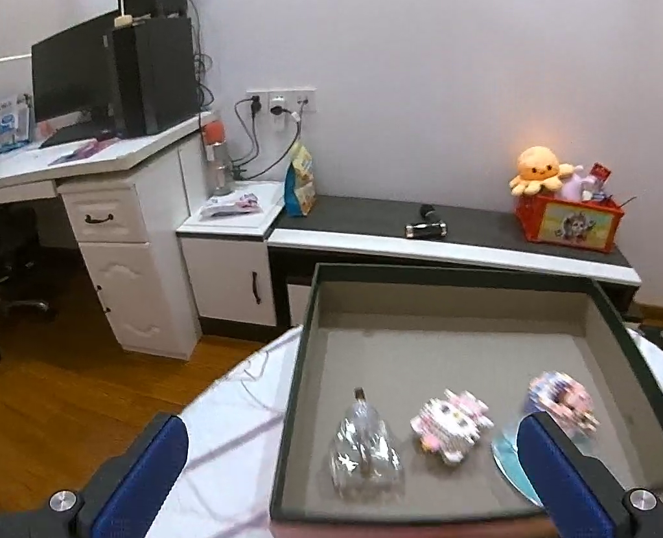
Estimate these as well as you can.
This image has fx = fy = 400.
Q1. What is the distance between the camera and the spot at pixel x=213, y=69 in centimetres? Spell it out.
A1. One hundred twenty-five centimetres

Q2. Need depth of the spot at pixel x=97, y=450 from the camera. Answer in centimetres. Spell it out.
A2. Ninety-six centimetres

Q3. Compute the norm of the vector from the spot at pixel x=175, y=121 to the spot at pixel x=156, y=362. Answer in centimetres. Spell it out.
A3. Eighty-one centimetres

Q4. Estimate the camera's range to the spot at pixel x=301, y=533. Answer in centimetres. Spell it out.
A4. Eighteen centimetres

